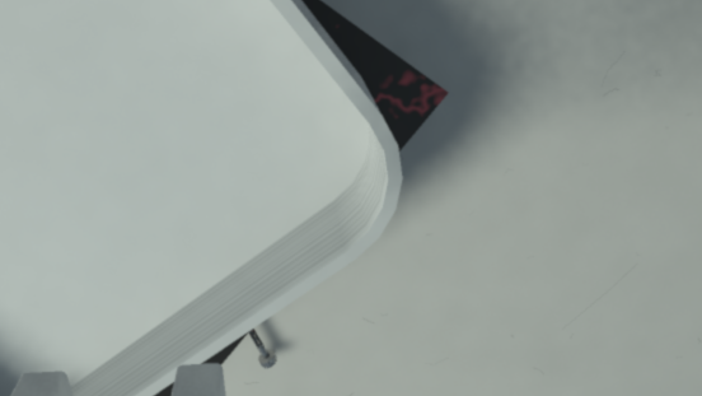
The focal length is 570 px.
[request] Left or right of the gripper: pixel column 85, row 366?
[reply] left
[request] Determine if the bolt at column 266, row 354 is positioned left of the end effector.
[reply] No
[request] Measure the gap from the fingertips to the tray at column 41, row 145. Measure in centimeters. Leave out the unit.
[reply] 10
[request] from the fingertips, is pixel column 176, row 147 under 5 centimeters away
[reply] No
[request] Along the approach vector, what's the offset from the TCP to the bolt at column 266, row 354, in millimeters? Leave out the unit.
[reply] 86
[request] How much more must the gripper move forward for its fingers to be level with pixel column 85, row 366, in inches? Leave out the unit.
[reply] 3
